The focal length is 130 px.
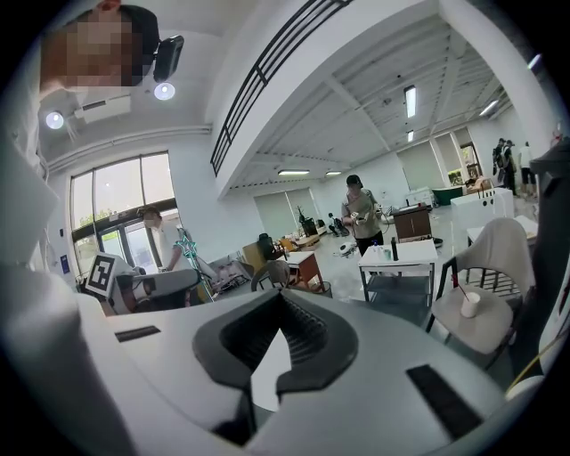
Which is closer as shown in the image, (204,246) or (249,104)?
(249,104)

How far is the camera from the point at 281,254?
4.380 metres

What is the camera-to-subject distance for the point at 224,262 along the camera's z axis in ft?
10.953

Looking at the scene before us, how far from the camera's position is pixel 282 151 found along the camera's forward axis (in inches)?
115.59

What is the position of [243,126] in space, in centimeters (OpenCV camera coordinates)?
(-67.4, -160.7, 188.8)

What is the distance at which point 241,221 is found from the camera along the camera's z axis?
4.227m

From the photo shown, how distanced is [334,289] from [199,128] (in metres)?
5.767

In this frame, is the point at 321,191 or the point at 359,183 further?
the point at 321,191

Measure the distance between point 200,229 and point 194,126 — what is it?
3.270 metres

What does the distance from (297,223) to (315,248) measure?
1.588 meters

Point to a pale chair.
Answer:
[489, 258]

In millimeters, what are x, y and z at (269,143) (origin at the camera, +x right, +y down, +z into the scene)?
(-296, -1594, 2429)

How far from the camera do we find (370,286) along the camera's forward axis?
1.249 meters

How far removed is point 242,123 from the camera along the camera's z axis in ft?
6.153

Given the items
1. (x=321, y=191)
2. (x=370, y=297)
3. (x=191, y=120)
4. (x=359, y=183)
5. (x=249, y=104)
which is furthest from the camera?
(x=321, y=191)

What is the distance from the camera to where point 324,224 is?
592.2 centimetres

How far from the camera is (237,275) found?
3174mm

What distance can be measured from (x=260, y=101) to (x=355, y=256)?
3578mm
